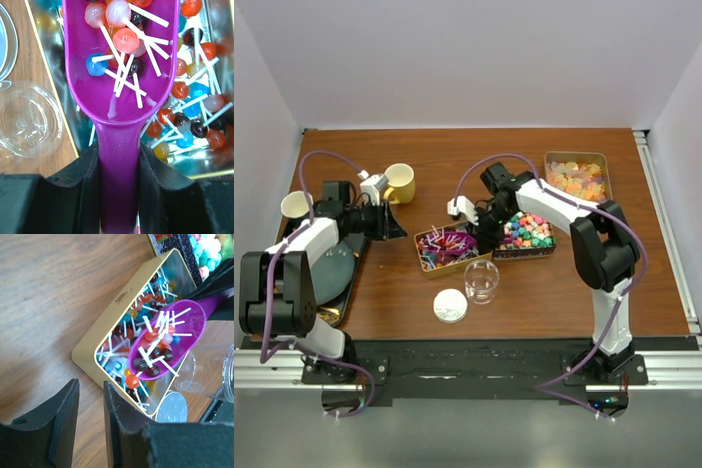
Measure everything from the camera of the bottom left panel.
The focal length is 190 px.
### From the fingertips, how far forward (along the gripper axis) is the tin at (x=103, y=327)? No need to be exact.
75 millimeters

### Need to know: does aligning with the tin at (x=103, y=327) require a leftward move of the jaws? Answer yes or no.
no

